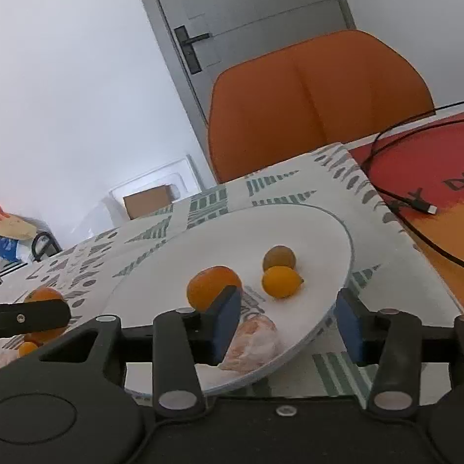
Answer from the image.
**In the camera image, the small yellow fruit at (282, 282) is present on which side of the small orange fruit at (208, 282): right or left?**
right

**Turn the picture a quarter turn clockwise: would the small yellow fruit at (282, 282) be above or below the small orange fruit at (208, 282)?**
below

